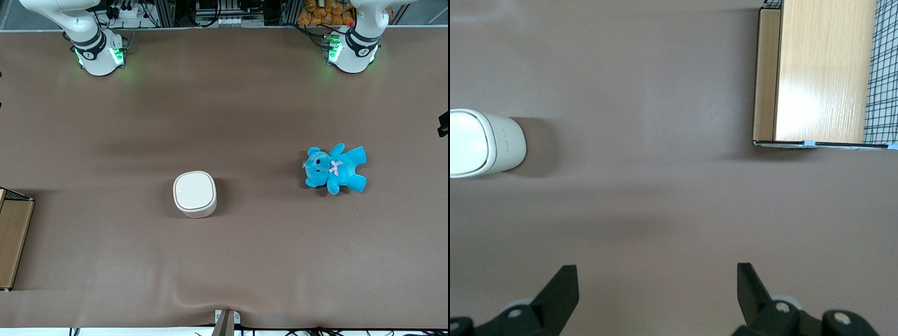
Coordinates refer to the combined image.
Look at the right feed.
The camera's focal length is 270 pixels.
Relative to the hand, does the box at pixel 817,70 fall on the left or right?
Hmm, right.
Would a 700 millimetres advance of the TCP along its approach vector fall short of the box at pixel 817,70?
no
